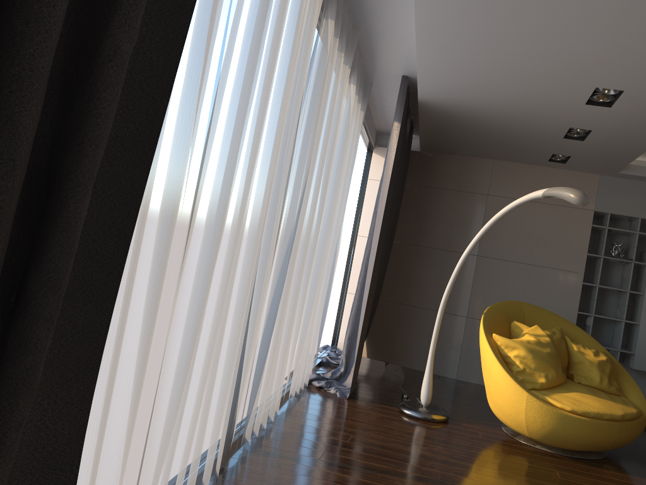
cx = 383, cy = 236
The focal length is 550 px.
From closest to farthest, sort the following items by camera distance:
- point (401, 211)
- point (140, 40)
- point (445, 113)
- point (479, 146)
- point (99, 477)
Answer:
point (140, 40) < point (99, 477) < point (445, 113) < point (479, 146) < point (401, 211)

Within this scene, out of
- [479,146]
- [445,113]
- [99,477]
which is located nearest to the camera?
[99,477]

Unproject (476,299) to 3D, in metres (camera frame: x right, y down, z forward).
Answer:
(1.03, 0.70, 6.18)

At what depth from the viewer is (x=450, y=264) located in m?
6.30

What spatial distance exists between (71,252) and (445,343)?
5.60m

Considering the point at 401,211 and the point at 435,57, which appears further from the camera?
the point at 401,211

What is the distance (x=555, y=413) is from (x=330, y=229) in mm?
2025

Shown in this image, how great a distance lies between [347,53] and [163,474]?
2.82 m

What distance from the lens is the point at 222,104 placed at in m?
1.93

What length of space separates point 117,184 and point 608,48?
112 inches

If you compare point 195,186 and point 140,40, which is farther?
point 195,186

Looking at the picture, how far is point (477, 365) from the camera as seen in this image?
6.13 m

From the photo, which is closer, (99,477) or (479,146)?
(99,477)

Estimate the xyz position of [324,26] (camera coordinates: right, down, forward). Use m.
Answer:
(-0.33, -1.17, 3.10)

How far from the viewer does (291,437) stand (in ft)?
10.8

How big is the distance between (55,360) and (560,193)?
295 centimetres

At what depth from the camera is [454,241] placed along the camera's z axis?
6316 millimetres

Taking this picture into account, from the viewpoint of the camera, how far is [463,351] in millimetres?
6161

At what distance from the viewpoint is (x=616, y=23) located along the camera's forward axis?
9.13ft

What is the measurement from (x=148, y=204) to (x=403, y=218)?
514 cm

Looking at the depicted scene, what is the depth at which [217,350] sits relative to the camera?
223cm

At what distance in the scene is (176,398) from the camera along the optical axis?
185 centimetres

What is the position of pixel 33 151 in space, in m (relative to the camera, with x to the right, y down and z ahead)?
(-0.57, -0.14, 0.90)
